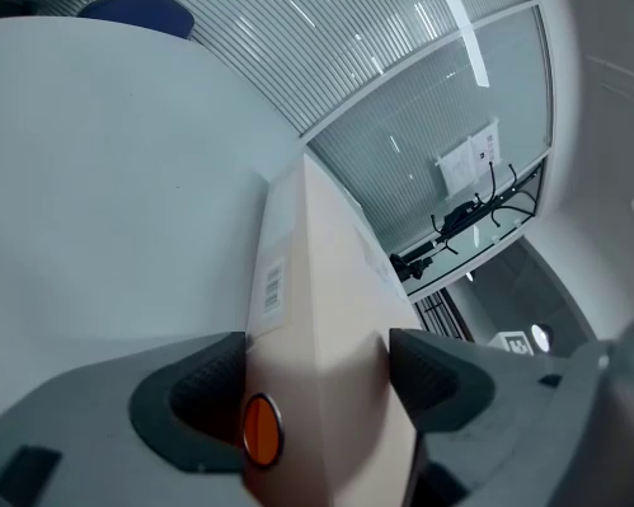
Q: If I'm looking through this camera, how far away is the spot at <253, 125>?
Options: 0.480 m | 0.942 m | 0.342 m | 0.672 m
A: 0.342 m
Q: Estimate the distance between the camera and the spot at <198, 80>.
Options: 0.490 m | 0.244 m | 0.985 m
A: 0.244 m
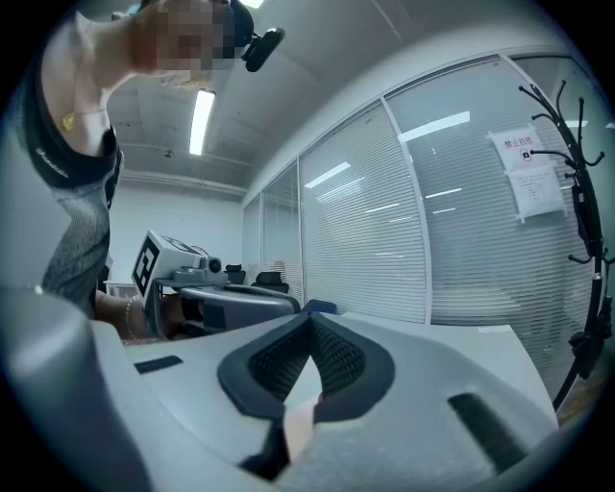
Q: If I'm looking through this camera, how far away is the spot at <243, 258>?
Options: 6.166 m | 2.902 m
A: 2.902 m
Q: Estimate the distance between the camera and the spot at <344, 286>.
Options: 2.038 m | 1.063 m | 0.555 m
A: 1.063 m
